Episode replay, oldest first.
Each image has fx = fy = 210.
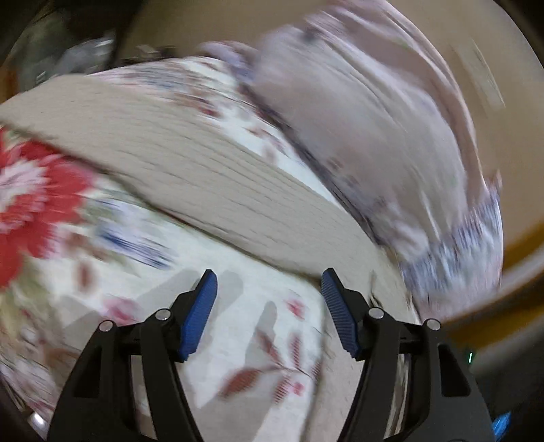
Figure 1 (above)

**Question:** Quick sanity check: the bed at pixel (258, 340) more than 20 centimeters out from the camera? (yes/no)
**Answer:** no

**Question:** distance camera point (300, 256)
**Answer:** roughly 20.3 centimeters

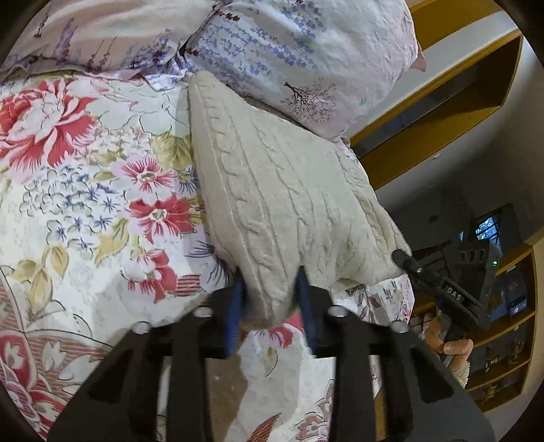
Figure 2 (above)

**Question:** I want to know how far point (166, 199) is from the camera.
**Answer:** roughly 12.9 centimeters

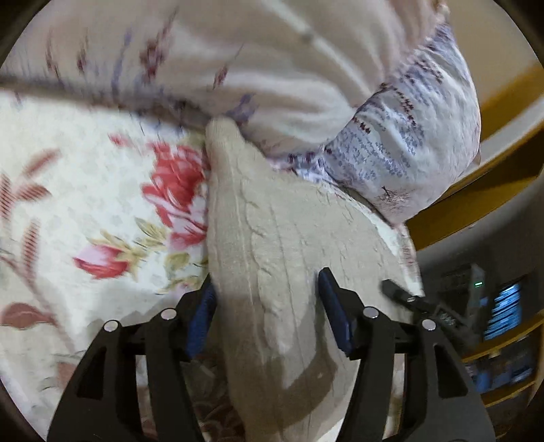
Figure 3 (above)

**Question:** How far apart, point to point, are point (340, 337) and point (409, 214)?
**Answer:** roughly 48.2 centimeters

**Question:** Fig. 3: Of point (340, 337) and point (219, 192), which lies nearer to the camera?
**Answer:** point (340, 337)

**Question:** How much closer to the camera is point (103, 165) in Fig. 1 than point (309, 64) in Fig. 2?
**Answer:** 13.4 centimeters

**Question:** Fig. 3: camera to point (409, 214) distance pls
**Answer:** roughly 43.5 centimeters

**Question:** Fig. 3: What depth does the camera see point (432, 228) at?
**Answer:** roughly 137.6 centimeters

